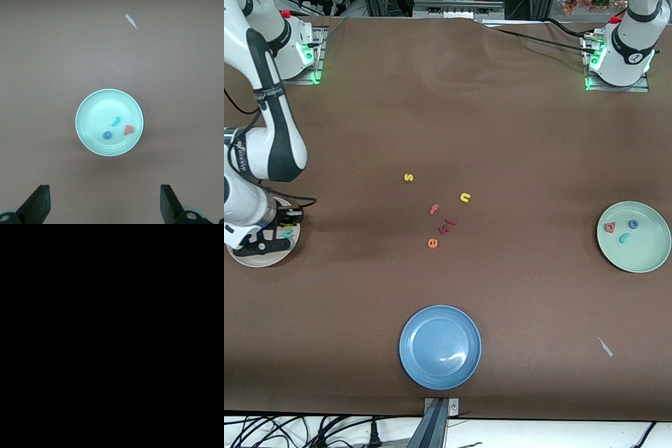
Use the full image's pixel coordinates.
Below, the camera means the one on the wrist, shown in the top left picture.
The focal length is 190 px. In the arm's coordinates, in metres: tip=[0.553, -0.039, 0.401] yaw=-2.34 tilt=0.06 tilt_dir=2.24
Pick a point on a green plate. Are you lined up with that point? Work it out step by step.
Green plate: pixel (109, 122)
Where the gripper would land: (115, 119)
Gap right in the image ~ -0.018 m
Gap up in the image ~ -0.010 m
Image right, in the arm's axes = (cos(yaw), sin(yaw)) = (cos(-2.34), sin(-2.34)) = (-0.696, -0.718)
Image up, in the arm's axes = (-sin(yaw), cos(yaw)) = (0.718, -0.696)
Move = gap right * image right + gap up * image up = -0.018 * (-0.696, -0.718) + (-0.010) * (0.718, -0.696) = (0.005, 0.020) m
Goal = tip + move = (0.553, -0.039) + (0.005, 0.020) = (0.558, -0.019) m
Length of the move = sqrt(0.005**2 + 0.020**2) = 0.021 m
Lined up (within 0.02 m)? 0.021 >= 0.02, so no
